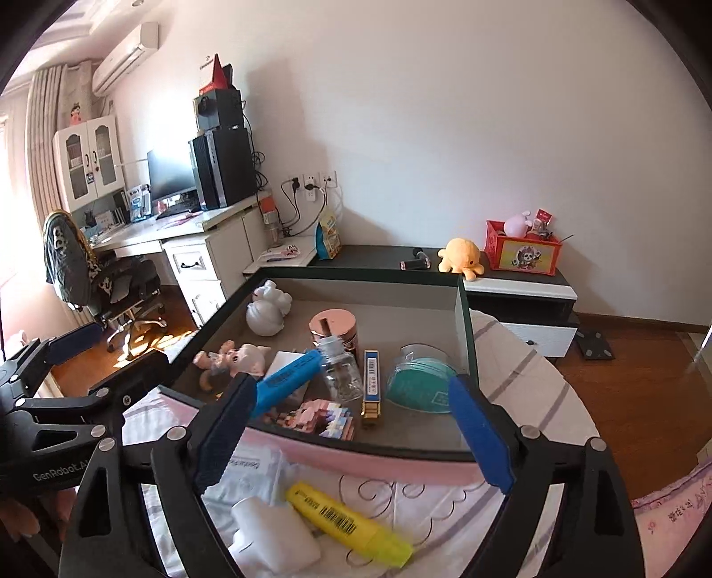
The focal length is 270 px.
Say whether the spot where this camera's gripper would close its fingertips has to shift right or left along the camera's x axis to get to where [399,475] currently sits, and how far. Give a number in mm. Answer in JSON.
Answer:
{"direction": "right", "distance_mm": 33}

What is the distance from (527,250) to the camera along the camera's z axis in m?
0.950

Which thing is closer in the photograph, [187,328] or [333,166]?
[333,166]

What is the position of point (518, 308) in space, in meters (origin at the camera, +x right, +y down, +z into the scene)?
(0.679, 0.016, 0.961)

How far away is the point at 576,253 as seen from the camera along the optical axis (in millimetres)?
1046

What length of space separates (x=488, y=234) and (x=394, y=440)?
46.84 inches

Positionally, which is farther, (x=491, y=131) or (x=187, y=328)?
(x=187, y=328)

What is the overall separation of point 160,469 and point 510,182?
4.454ft

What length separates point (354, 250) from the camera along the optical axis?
130.5cm

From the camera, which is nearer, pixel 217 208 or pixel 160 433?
pixel 160 433

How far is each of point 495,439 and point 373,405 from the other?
0.505 ft

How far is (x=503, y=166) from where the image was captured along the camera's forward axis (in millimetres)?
967

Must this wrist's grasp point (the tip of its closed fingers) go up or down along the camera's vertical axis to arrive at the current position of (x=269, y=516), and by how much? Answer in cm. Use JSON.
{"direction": "down", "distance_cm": 9.0}

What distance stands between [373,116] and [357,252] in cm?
65.3

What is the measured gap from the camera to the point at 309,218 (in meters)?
1.325

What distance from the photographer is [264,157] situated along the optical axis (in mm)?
1215

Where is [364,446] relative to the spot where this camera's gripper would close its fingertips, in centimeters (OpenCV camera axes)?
(0.7, 5.0, 2.2)

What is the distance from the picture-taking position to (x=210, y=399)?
24.4cm

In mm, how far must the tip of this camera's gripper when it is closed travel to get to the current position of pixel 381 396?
121

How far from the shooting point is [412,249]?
1.259 meters

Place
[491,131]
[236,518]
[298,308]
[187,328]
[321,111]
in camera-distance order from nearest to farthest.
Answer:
[236,518] < [298,308] < [491,131] < [321,111] < [187,328]

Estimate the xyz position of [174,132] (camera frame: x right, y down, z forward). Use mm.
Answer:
(-1108, -1082, 1206)

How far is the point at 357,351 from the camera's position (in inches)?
10.28

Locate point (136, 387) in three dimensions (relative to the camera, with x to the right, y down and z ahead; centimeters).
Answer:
(-10.1, 3.9, 9.6)

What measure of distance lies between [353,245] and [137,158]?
1.796 m

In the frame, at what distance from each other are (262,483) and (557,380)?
28.9cm

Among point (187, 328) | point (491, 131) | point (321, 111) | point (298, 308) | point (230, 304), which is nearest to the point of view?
point (230, 304)
